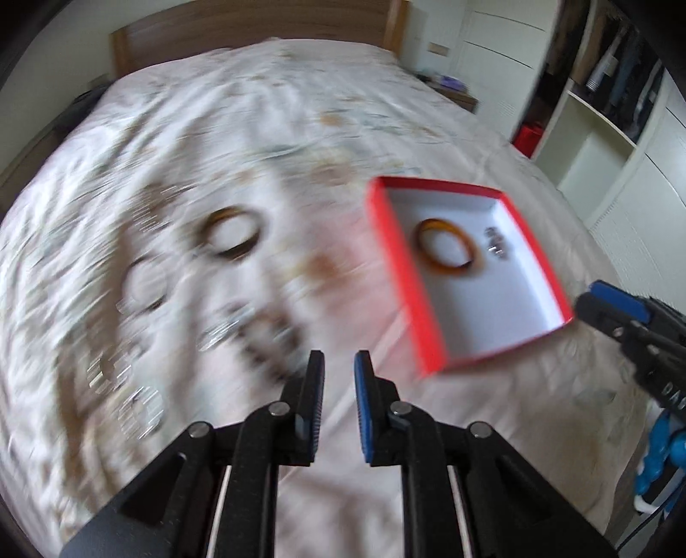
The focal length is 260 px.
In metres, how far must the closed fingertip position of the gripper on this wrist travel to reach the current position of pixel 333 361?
0.080

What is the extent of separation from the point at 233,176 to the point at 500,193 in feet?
1.209

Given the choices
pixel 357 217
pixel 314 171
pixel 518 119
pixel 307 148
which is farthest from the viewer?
pixel 518 119

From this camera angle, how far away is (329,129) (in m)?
0.405

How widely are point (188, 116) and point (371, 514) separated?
723 mm

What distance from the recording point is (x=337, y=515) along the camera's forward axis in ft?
0.456

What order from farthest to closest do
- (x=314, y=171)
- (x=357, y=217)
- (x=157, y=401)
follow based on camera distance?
(x=314, y=171), (x=357, y=217), (x=157, y=401)

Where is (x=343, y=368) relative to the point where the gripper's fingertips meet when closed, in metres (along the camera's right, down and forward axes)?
(0.003, 0.029, 0.074)

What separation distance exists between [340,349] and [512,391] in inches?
6.73

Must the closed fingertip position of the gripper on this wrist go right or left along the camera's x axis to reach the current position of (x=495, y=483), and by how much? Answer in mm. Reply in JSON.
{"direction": "right", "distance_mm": 38}

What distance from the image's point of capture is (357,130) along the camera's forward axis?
0.414 m

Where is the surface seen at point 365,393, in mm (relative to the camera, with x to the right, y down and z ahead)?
(9, 36, 86)

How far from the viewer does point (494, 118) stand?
1.202 m

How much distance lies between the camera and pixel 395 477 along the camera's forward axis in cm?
16.1

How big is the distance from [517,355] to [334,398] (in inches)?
7.50

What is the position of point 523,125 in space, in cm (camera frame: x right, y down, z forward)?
(110.1, -97.9, 105.8)

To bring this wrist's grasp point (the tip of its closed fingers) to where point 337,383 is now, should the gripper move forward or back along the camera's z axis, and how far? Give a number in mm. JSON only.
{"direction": "forward", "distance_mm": 68}

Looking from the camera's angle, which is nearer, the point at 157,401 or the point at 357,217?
the point at 157,401

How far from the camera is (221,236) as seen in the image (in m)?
0.257

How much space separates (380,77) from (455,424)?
1114 millimetres

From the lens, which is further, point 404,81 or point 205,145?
point 404,81

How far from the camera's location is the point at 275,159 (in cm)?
32.7

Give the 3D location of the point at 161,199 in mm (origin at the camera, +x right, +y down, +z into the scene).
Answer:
(-228, -114, 267)

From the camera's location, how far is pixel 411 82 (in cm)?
80.6

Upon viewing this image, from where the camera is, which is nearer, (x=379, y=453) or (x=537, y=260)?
(x=379, y=453)

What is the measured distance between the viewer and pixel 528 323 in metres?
0.245

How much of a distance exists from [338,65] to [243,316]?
1.142m
